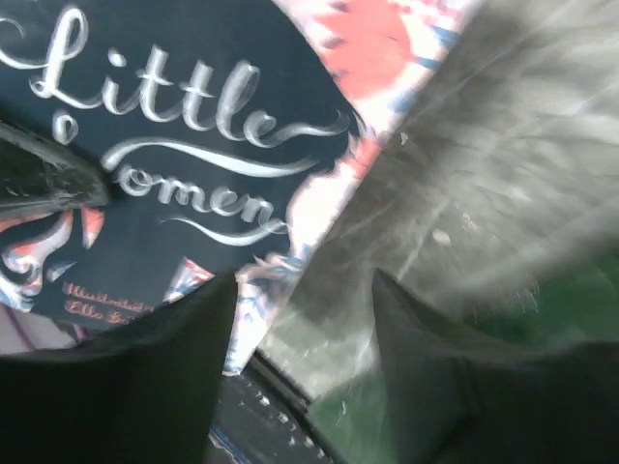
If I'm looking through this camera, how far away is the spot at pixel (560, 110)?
about 151 millimetres
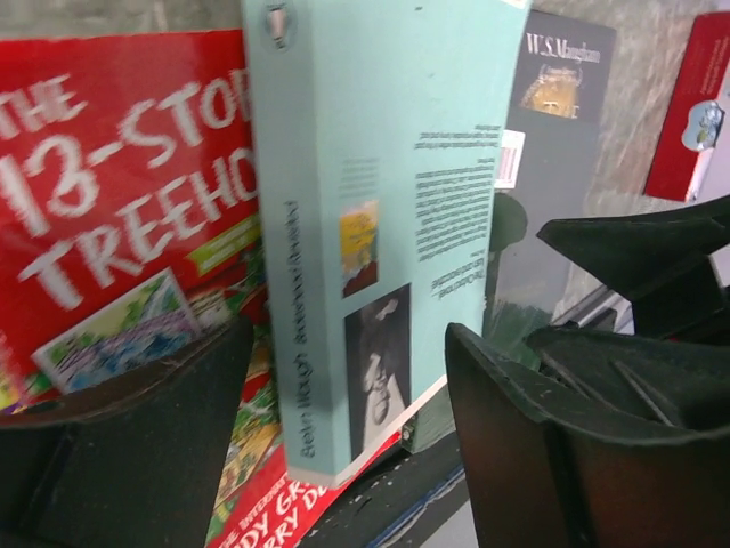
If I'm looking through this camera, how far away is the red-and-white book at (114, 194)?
about 110 millimetres
